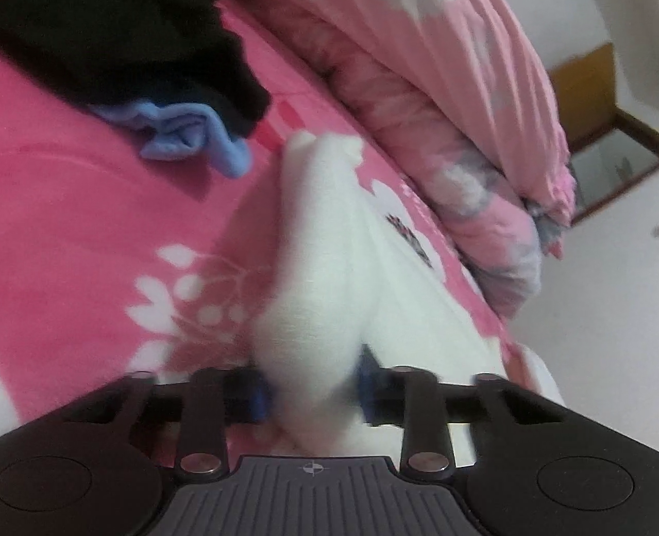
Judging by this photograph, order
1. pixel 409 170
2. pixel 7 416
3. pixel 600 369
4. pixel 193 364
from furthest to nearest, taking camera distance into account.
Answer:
pixel 600 369
pixel 409 170
pixel 193 364
pixel 7 416

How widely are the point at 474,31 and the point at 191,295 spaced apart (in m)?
0.510

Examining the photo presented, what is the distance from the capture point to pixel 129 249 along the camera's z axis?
133 millimetres

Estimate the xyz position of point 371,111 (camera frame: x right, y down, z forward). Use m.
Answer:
(0.068, -0.250, 0.580)

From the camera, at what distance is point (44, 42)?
102mm

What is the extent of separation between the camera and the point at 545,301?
178.6 cm

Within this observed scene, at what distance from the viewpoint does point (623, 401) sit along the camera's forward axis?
1.168m

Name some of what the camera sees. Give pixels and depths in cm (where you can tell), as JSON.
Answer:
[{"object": "crumpled blue cloth", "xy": [189, 132], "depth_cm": 15.0}, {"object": "white garment", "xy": [318, 282]}, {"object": "pink bed cover", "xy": [30, 189], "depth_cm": 10.2}, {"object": "black garment", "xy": [107, 9], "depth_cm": 11.9}]

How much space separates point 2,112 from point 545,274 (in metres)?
2.239

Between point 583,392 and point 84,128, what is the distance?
70.83 inches

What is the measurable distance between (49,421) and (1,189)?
0.081 meters

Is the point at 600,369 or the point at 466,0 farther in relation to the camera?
the point at 600,369

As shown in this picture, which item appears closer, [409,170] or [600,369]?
[409,170]

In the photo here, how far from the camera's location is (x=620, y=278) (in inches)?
59.54

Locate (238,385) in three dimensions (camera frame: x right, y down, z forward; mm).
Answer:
(-24, 31, 96)

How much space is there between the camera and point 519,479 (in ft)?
0.176

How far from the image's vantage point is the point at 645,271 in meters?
1.418

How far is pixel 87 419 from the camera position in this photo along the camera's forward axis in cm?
7.0
